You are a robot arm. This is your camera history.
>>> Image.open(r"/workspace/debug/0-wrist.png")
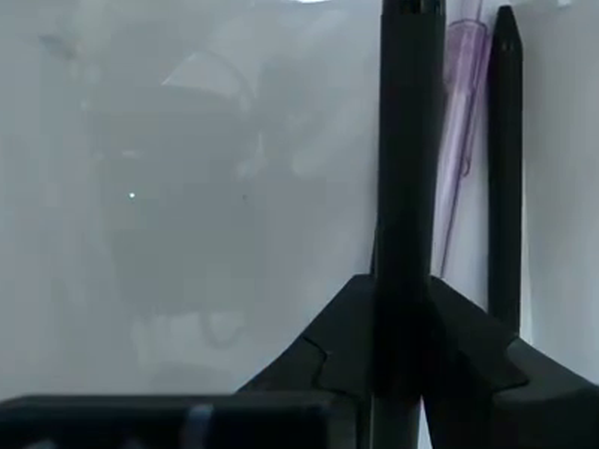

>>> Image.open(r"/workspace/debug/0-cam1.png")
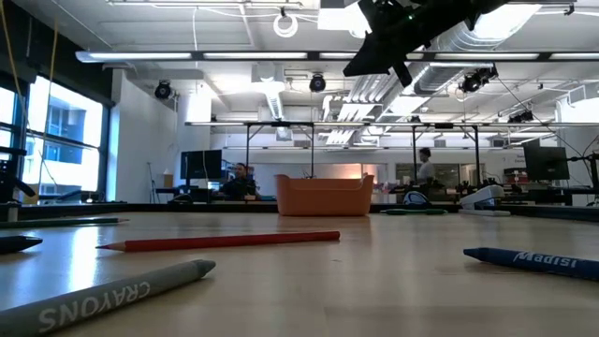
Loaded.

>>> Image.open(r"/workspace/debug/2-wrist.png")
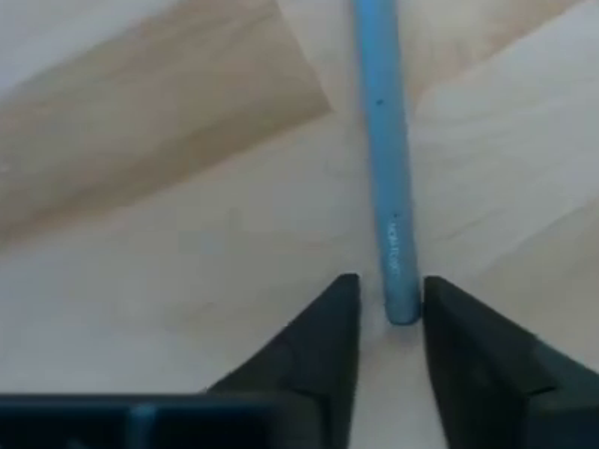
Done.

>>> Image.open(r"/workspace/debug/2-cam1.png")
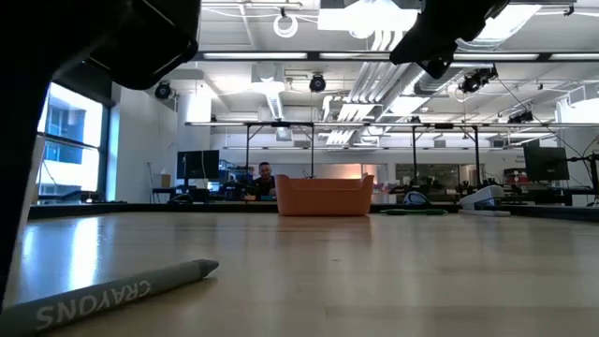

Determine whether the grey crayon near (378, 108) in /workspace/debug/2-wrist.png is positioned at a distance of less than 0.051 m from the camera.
No.
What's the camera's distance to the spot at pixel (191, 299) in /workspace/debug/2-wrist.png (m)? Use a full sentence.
Seen from the camera, the spot at pixel (191, 299) in /workspace/debug/2-wrist.png lies at a depth of 0.100 m.
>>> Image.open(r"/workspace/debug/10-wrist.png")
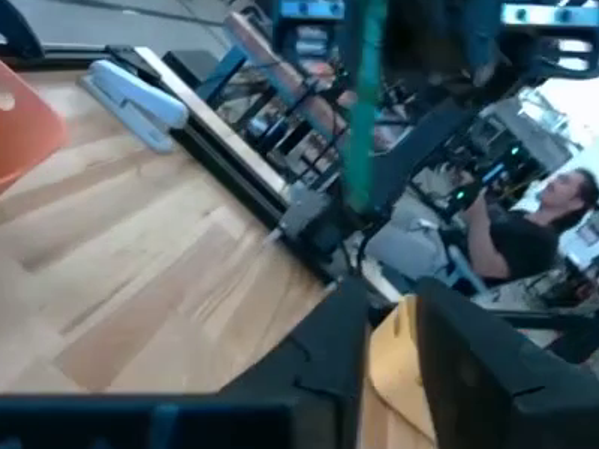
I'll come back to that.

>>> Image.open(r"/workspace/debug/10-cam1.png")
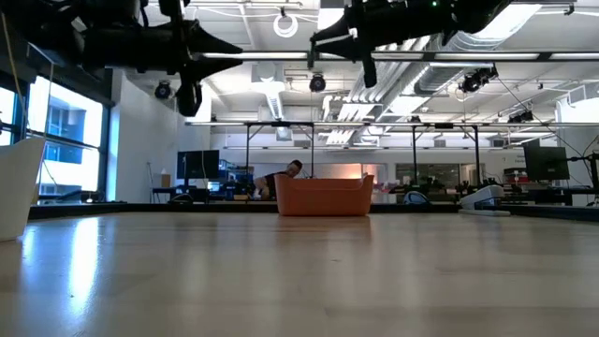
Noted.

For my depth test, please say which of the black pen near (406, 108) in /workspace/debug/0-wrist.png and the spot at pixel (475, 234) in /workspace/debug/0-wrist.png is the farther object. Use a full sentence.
Comparing the spot at pixel (475, 234) in /workspace/debug/0-wrist.png and the black pen near (406, 108) in /workspace/debug/0-wrist.png, the more distant object is the spot at pixel (475, 234) in /workspace/debug/0-wrist.png.
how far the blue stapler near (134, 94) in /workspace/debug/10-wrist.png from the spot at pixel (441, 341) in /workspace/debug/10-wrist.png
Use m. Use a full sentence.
The distance separating the blue stapler near (134, 94) in /workspace/debug/10-wrist.png and the spot at pixel (441, 341) in /workspace/debug/10-wrist.png is roughly 0.581 m.
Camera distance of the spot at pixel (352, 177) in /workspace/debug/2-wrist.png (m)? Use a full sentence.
The camera is separated from the spot at pixel (352, 177) in /workspace/debug/2-wrist.png by 0.098 m.
